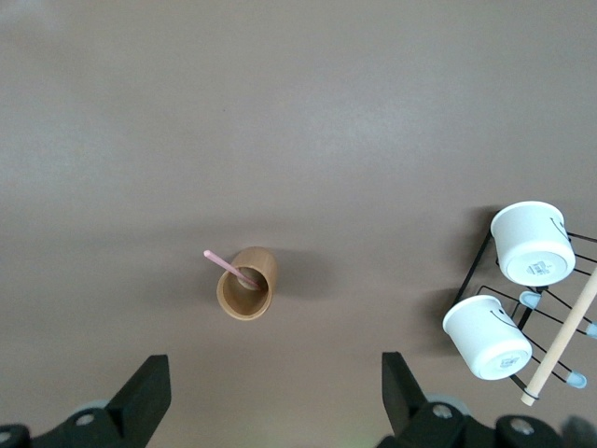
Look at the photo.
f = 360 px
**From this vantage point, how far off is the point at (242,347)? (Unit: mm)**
Around 661 mm.

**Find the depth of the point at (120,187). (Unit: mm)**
Around 612 mm.

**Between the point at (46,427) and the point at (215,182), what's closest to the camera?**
The point at (215,182).

